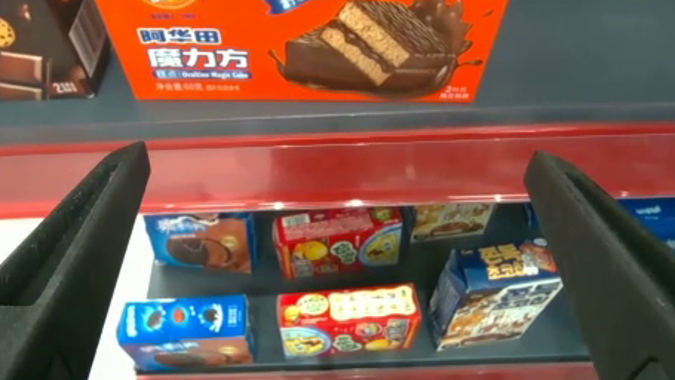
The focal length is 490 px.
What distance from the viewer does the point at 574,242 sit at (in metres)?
0.107

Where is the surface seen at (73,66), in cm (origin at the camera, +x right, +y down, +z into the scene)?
(-12.4, -5.8, 21.5)

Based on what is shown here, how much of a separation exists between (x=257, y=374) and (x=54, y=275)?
0.474m

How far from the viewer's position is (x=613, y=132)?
0.754ft

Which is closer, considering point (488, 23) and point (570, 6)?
point (488, 23)

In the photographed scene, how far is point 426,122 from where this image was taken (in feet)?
0.743

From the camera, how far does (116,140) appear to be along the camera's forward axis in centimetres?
22.3

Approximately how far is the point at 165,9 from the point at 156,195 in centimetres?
8.8

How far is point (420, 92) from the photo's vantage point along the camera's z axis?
0.226 m

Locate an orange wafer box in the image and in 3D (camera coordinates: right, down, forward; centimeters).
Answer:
[298,8], at (-1.6, -7.3, 19.2)

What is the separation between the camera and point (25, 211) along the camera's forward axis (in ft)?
0.762

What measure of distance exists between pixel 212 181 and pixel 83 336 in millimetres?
147

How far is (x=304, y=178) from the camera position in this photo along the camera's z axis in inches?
9.07

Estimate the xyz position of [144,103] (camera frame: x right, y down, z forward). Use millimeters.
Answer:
(-94, -42, 228)

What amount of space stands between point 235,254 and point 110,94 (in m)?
0.363

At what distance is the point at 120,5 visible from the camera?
0.190 m

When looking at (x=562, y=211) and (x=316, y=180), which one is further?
(x=316, y=180)

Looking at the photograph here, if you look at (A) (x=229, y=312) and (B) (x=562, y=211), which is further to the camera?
(A) (x=229, y=312)
